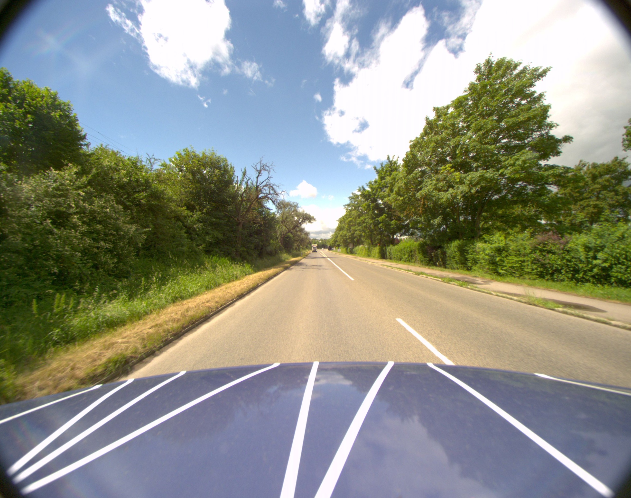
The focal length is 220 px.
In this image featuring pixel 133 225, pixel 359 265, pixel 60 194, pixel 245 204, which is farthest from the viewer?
pixel 359 265

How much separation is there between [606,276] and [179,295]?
14435 millimetres

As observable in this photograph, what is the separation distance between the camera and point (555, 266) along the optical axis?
8.79 m

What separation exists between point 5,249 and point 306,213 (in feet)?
115

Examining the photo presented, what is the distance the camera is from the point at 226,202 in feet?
56.5

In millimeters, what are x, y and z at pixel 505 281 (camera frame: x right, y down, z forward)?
(8693, 1368, 10206)

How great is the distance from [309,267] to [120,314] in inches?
632

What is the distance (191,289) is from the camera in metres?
8.34

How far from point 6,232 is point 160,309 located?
4.12m

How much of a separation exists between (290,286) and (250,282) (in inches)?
84.2

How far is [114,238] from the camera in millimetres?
7646

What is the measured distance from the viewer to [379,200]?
32992 mm

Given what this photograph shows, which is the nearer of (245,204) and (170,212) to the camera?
(170,212)

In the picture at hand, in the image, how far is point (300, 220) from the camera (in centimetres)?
4145

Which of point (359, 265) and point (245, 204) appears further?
point (359, 265)

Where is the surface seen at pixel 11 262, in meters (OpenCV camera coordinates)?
(-7.08, 0.25, 5.13)

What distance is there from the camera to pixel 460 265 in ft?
49.5

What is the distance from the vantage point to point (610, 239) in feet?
25.3

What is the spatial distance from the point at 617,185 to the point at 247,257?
124 ft

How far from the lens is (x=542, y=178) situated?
11902 millimetres

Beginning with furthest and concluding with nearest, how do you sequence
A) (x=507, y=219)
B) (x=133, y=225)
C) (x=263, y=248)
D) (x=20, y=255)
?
(x=263, y=248)
(x=507, y=219)
(x=133, y=225)
(x=20, y=255)

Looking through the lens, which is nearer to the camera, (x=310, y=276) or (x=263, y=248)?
(x=310, y=276)

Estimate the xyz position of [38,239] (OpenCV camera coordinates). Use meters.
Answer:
(-7.12, -0.31, 5.67)
